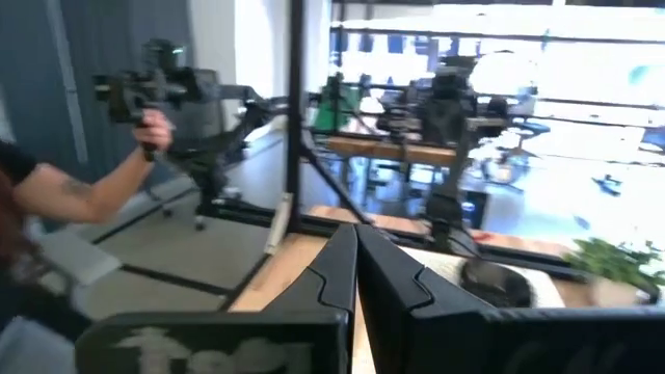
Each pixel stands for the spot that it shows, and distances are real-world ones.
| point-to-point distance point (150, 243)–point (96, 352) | 9 ft |
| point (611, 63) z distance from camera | 13 ft |
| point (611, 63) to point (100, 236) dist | 18 ft |
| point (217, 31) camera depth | 11 ft |
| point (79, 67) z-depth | 8 ft |
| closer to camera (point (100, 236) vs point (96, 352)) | point (96, 352) |
